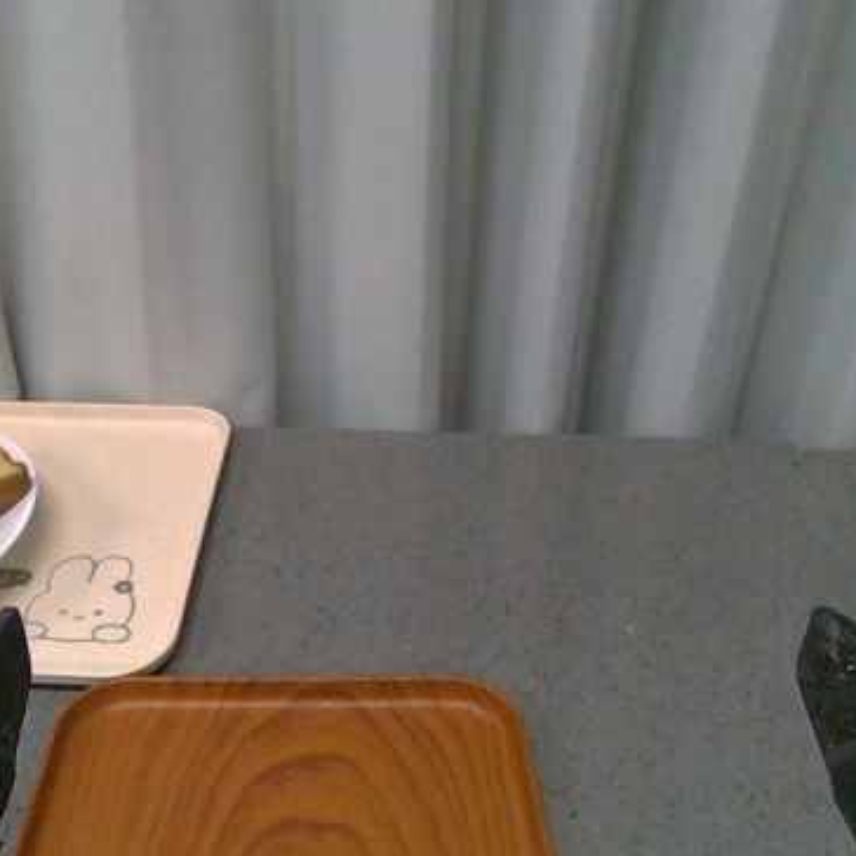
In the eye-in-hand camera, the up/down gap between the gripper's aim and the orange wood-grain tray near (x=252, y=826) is 28 cm down.
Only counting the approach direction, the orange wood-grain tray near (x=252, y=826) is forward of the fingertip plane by 18 cm.
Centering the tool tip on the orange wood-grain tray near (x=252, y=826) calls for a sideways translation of 4 cm to the left.
